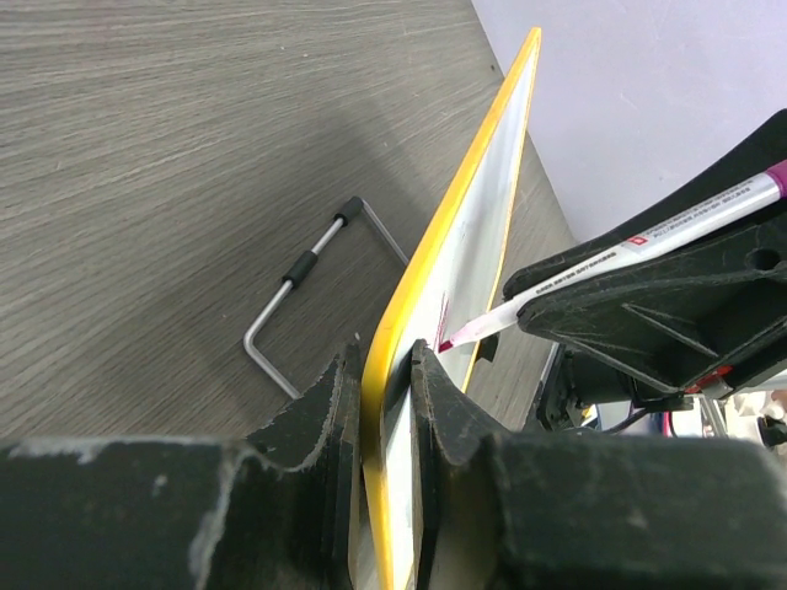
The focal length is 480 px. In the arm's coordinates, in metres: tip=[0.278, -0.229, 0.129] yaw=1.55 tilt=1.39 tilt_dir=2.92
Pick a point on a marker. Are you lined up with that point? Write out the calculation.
Marker: at (764, 189)
Spot straight below the gripper: (196, 408)
Gap right in the image ~ 0.072 m
Gap up in the image ~ 0.051 m
Image right, in the arm's axes = (cos(yaw), sin(yaw)) = (cos(1.55), sin(1.55)) = (0.021, 1.000)
Image up, in the arm's axes = (-sin(yaw), cos(yaw)) = (-1.000, 0.021)
Move = gap right * image right + gap up * image up = 0.072 * (0.021, 1.000) + 0.051 * (-1.000, 0.021) = (-0.049, 0.073) m
Goal = tip + move = (0.278, -0.229) + (-0.049, 0.073) = (0.229, -0.156) m
Length of the move = sqrt((-0.049)**2 + 0.073**2) = 0.088 m
Lined up (within 0.02 m)? 0.088 >= 0.02, so no
